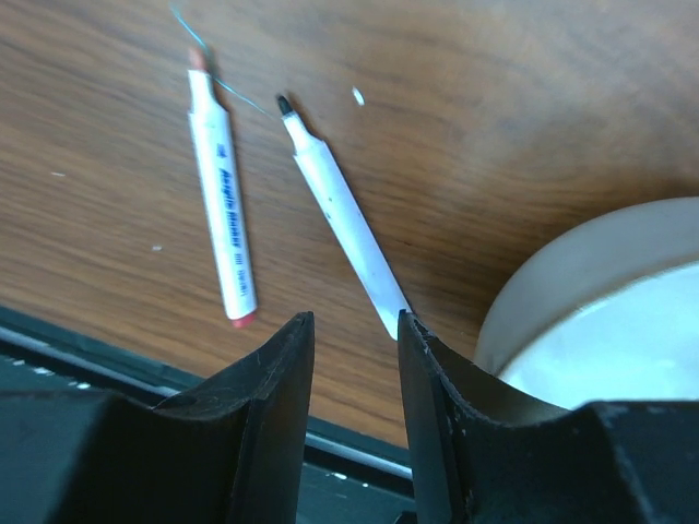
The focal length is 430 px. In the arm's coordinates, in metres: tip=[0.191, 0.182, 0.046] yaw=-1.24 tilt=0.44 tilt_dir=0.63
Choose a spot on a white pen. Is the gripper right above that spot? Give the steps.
White pen: pixel (314, 158)
Going straight down, the gripper lands at: (365, 277)
Gap right in the picture ≈ -0.018 m
Gap up in the picture ≈ 0.049 m
Picture right, in the arm's axes = (cos(yaw), sin(yaw)) = (cos(-1.24), sin(-1.24)) = (0.325, -0.946)
Picture up, in the arm's axes = (-sin(yaw), cos(yaw)) = (0.946, 0.325)
Move = gap right * picture right + gap up * picture up = -0.018 * (0.325, -0.946) + 0.049 * (0.946, 0.325) = (0.041, 0.033) m
Target = tip + move = (0.191, 0.182) + (0.041, 0.033) = (0.232, 0.215) m
Length of the move = sqrt(0.041^2 + 0.033^2) = 0.053 m
Lined up (within 0.02 m)? 0.053 >= 0.02, so no
